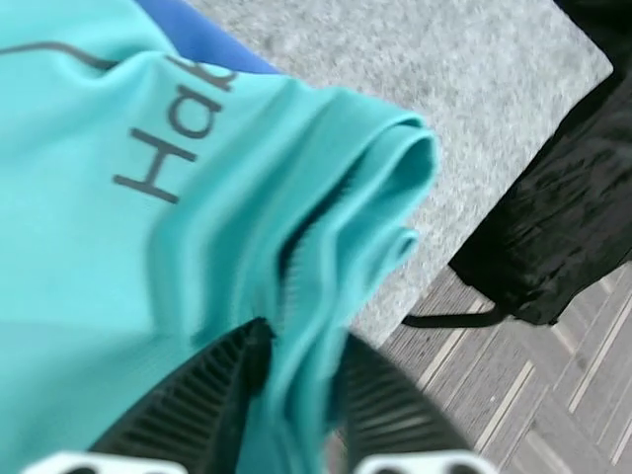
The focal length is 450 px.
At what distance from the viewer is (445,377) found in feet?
3.376

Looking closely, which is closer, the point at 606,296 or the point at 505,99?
the point at 505,99

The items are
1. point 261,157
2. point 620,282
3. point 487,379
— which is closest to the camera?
point 261,157

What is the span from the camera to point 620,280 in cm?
130.0

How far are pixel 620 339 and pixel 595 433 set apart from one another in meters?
0.273

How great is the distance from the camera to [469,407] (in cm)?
105.4

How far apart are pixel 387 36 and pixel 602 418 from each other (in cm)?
141.0

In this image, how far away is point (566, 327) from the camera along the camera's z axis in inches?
47.33

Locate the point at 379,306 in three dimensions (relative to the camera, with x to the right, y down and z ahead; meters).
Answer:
(0.035, 0.037, 0.222)

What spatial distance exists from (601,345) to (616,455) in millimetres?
325

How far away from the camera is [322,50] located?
22.7 centimetres

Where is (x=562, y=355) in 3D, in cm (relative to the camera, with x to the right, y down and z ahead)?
(66.7, 32.5, 118.9)

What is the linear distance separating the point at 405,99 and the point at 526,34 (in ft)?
0.333

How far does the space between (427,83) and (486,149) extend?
0.167ft

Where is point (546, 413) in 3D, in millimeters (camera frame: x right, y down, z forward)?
(608, 465, 1154)

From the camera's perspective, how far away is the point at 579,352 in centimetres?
121.6

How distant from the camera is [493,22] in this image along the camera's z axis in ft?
0.856

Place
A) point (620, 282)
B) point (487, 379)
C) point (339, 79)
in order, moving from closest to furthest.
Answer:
point (339, 79) → point (487, 379) → point (620, 282)

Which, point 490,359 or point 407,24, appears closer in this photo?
point 407,24

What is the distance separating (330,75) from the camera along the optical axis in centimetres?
22.6

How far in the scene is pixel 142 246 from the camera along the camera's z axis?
13.8 centimetres

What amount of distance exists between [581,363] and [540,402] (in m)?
0.179
